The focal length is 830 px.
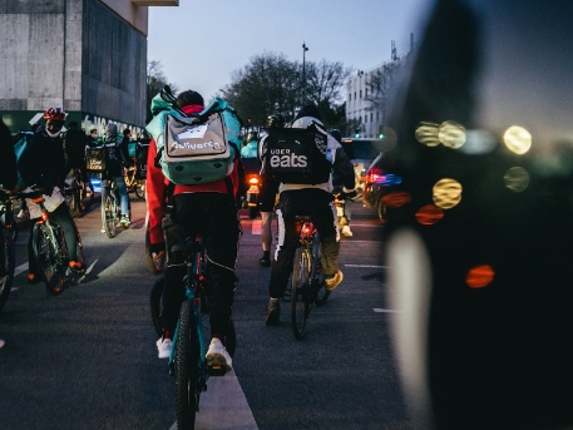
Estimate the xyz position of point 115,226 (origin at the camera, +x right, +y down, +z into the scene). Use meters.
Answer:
(-2.80, 0.19, 13.59)

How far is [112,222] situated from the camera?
13.4 m

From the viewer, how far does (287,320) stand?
726cm

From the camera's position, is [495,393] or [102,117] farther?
[102,117]

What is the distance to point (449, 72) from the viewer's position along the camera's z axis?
371 centimetres

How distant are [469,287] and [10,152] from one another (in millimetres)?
3720

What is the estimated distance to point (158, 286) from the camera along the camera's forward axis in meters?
5.30

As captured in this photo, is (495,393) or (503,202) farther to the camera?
(495,393)

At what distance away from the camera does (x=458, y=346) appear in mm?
4160

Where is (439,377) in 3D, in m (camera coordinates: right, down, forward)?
(0.88, 0.94, 4.80)

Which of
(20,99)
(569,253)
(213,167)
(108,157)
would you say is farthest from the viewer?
(20,99)

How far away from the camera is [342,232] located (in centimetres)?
1443

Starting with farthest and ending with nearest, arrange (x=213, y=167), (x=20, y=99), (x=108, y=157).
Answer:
1. (x=20, y=99)
2. (x=108, y=157)
3. (x=213, y=167)

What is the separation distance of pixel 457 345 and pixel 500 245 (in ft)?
3.07

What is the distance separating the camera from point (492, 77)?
133 inches

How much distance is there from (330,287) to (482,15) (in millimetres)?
4043

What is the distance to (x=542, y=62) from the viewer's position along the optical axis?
3134 millimetres

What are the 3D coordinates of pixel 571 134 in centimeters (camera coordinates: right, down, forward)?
(102, -29, 300)

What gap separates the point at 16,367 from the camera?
5431mm

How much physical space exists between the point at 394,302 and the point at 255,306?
56.2 inches

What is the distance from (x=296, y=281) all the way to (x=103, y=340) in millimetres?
1541

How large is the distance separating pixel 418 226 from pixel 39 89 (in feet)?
121

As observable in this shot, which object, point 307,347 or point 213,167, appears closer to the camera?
point 213,167
